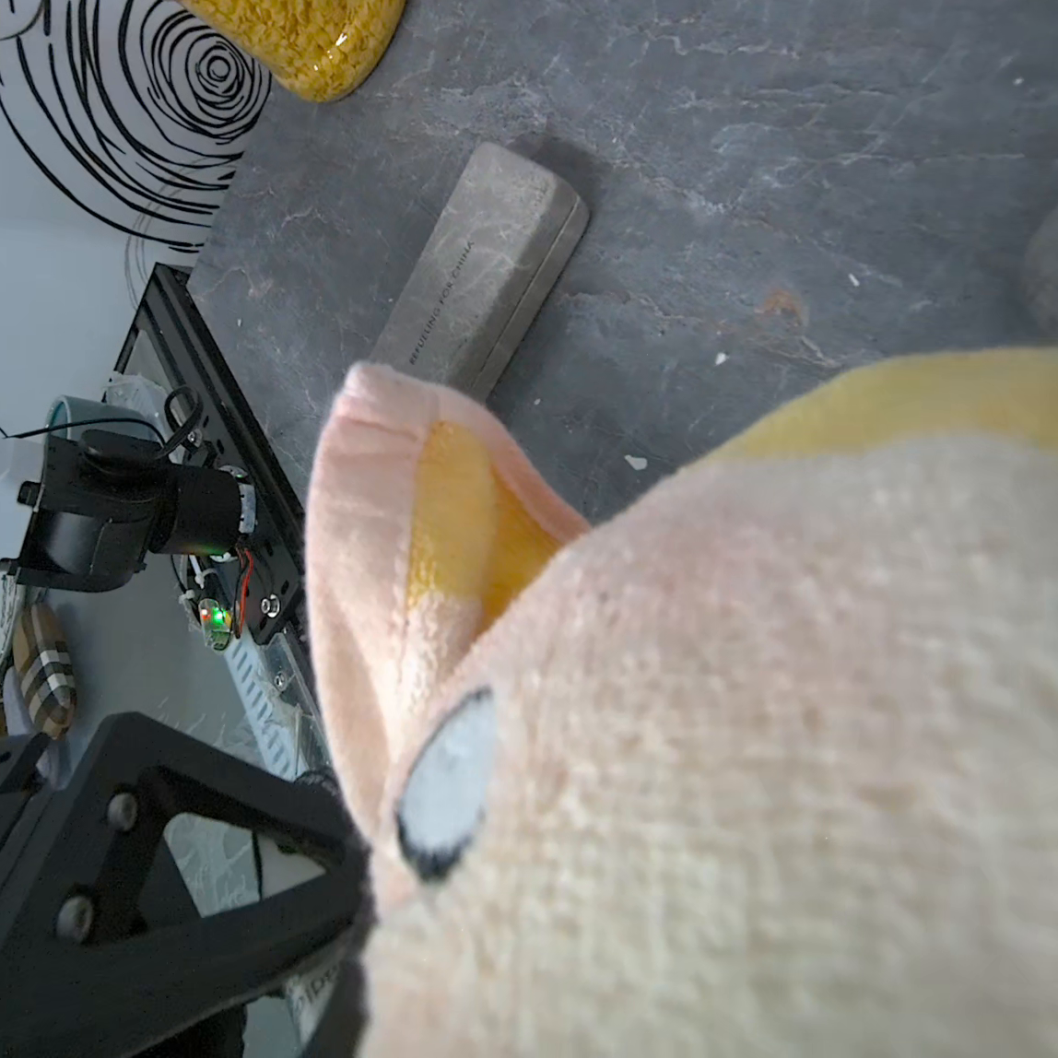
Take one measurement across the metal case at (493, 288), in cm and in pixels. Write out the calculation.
Real size ~ 7.3 cm
Edge pixels: (422, 250), (537, 312)
Size in the image = sqrt((537 - 422)**2 + (312 - 250)**2) = 131 px
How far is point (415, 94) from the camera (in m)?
0.41
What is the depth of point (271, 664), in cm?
44.7
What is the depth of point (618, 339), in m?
0.30
